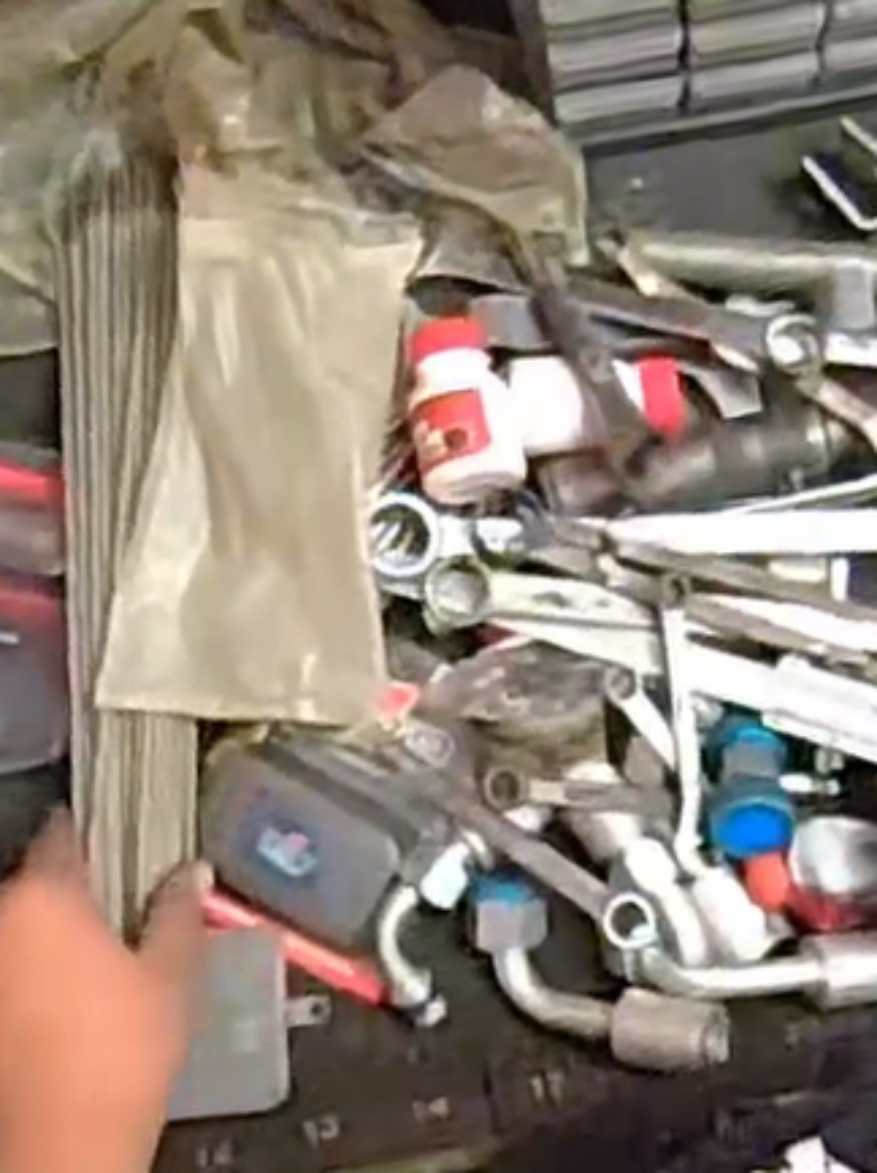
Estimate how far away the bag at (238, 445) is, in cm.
67.3
